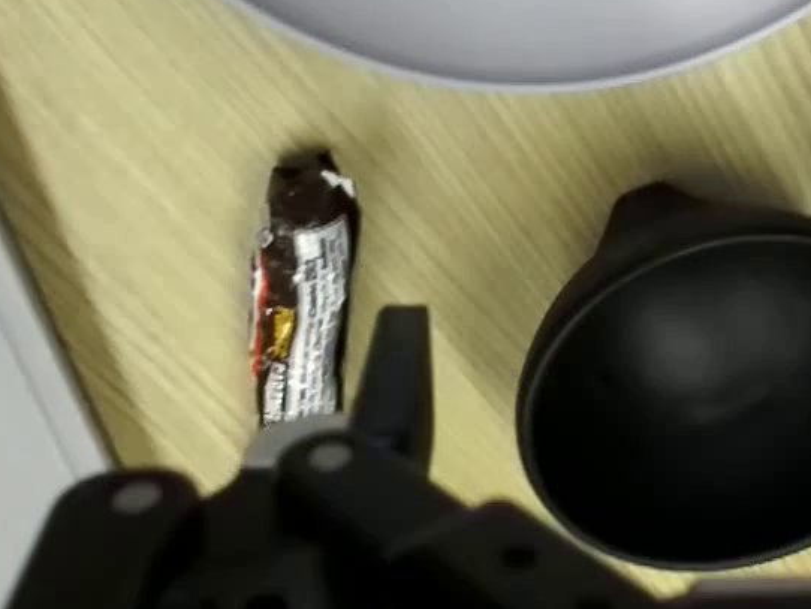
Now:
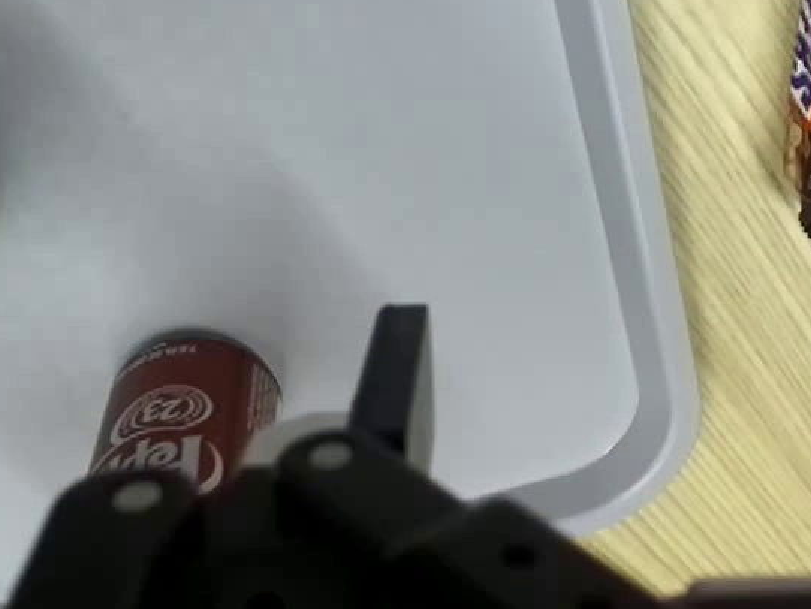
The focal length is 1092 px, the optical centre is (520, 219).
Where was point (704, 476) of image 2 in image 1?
out of view
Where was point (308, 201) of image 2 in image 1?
out of view
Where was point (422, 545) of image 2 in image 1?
on the gripper
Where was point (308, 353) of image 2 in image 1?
out of view
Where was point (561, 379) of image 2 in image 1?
out of view
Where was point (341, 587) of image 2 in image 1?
on the gripper
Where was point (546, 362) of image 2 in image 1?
out of view
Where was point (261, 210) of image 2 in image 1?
out of view
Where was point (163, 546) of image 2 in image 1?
on the gripper
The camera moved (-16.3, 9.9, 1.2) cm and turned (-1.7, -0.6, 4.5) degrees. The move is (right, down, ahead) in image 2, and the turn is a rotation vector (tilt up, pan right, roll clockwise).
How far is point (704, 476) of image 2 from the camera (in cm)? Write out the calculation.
In image 1: out of view, so can't triangulate
Depth by eye ≈ 43.9 cm
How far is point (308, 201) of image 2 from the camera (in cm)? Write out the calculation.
In image 1: out of view, so can't triangulate
Depth by eye ≈ 34.8 cm
